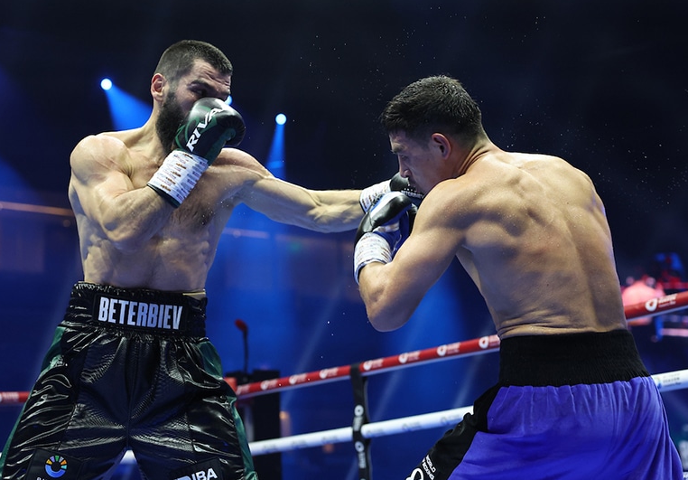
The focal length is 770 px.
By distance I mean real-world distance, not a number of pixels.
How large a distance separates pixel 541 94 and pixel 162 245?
23.3 ft

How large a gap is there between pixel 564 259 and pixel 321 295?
8497 mm

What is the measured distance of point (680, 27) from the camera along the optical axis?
25.9 ft

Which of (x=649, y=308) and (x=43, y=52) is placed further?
(x=43, y=52)

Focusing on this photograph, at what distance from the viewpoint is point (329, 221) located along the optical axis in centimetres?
271

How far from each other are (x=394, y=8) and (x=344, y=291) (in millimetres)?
4039

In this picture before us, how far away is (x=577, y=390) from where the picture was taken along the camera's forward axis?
5.00 feet

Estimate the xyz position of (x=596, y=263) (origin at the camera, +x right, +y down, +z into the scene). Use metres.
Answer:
(0.53, 0.05, 1.61)

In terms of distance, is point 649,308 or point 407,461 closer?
point 649,308

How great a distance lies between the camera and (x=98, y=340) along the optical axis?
2.16 metres

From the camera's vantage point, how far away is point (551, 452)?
4.89 ft

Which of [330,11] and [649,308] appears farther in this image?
[330,11]

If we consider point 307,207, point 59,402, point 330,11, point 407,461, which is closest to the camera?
point 59,402

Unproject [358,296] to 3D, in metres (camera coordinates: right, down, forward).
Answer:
(0.19, 0.72, 10.02)

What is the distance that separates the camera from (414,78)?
8164 mm

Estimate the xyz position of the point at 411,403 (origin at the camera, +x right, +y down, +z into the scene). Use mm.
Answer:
(858, 2085, 9875)

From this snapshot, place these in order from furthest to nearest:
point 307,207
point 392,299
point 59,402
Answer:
point 307,207 → point 59,402 → point 392,299

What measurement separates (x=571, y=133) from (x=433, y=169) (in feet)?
25.3

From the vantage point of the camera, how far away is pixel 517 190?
1.63m

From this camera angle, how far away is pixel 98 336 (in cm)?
217

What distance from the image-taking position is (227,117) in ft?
7.48

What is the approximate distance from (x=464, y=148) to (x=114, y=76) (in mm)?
6591

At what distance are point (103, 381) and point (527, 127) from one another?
784 cm
